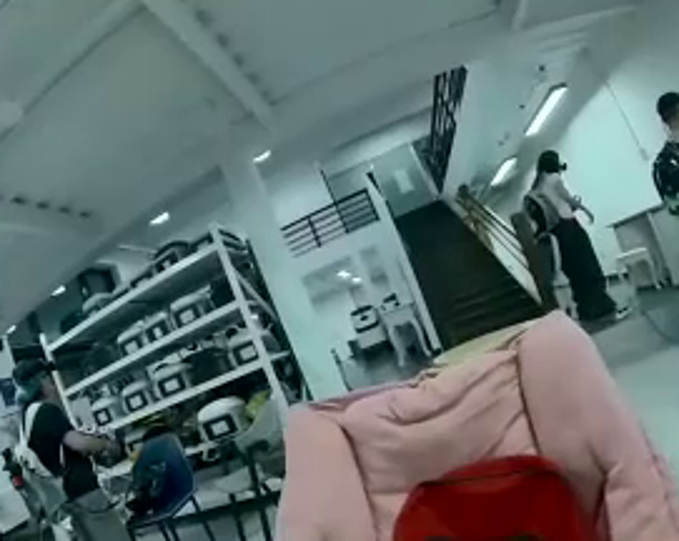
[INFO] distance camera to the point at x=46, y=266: 354.3 centimetres
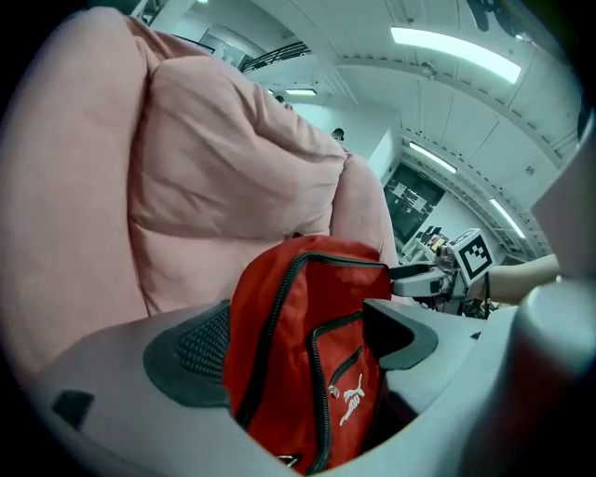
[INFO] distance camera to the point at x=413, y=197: 396.1 centimetres
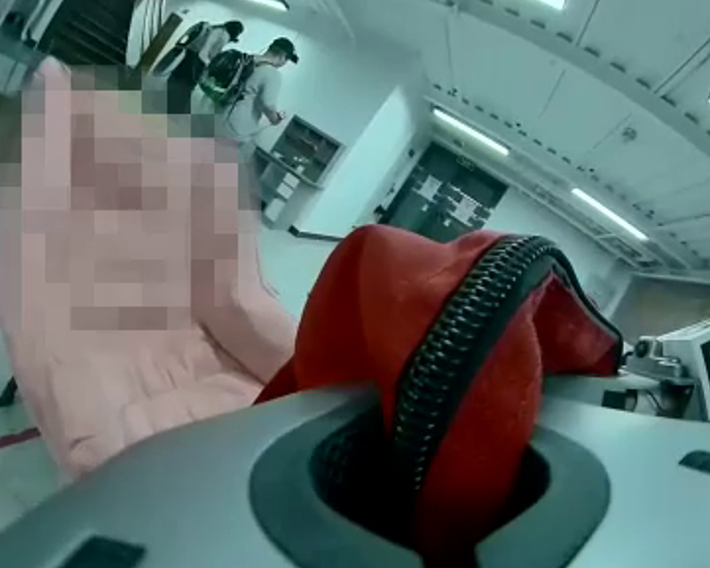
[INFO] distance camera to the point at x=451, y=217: 502.1 centimetres
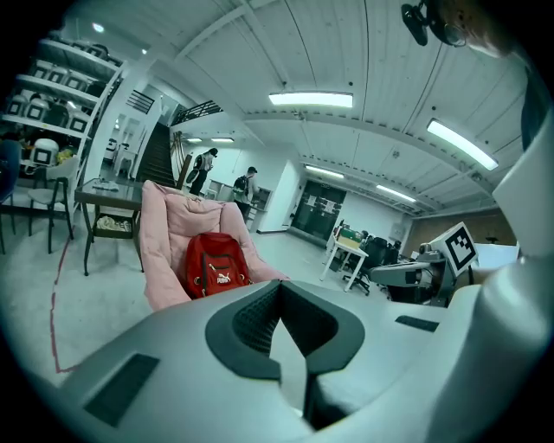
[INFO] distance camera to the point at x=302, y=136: 305.3 centimetres
